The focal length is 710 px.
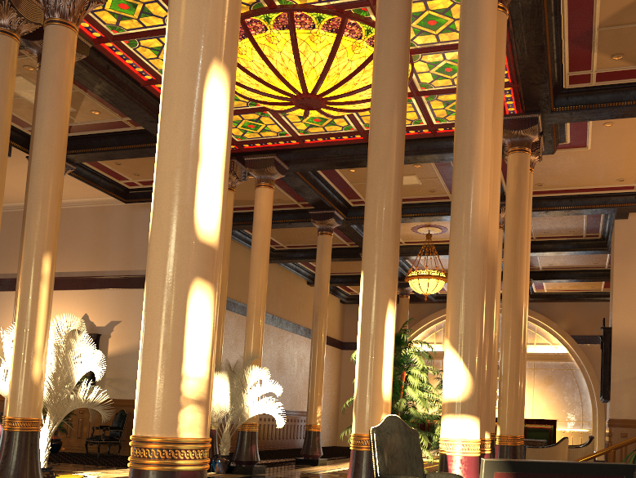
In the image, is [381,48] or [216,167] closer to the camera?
[216,167]

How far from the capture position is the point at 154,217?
342cm

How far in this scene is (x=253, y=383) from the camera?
12.5 m

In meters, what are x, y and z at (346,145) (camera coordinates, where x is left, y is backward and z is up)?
(-0.52, -13.70, 1.71)

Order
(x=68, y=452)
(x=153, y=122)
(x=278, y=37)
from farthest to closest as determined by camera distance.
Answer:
(x=68, y=452) → (x=153, y=122) → (x=278, y=37)

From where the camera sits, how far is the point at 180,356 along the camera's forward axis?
10.5 feet

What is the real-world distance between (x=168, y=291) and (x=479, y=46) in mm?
4562

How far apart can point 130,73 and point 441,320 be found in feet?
63.0

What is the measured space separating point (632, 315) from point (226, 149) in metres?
14.3

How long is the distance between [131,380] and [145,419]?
14.5 meters

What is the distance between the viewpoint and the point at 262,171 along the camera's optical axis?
13.8 meters

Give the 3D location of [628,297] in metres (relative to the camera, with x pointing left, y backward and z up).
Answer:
(-7.03, -15.72, -1.28)

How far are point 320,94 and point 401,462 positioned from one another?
6880 millimetres

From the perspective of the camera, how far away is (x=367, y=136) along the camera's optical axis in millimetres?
13318

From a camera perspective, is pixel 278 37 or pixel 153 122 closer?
pixel 278 37

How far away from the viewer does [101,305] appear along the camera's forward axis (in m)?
17.7

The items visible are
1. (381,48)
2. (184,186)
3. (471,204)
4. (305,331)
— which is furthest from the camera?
(305,331)

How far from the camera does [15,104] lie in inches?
514

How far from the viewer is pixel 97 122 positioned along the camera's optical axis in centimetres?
1353

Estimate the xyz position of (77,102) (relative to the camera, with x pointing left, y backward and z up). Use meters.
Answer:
(4.08, -12.82, 2.24)

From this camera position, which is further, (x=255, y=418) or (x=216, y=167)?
(x=255, y=418)

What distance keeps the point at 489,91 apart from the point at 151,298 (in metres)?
4.43

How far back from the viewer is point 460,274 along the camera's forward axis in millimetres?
6291
